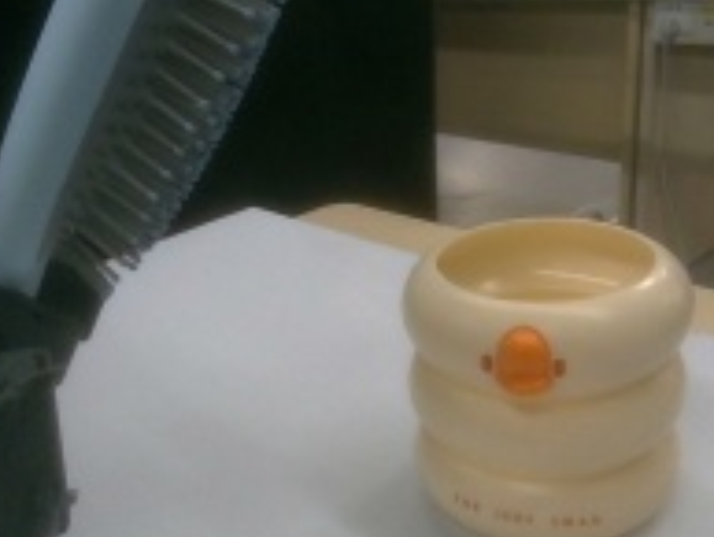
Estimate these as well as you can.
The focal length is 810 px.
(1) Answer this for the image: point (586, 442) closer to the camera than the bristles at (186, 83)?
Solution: No
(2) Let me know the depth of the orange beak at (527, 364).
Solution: Roughly 25.2 centimeters from the viewpoint.
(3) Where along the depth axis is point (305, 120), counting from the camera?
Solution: Maybe 165.1 centimeters.
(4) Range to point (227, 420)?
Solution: Somewhere near 39.8 centimeters.
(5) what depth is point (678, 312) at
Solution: 26.8 centimeters or so.
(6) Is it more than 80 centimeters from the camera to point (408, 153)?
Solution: Yes
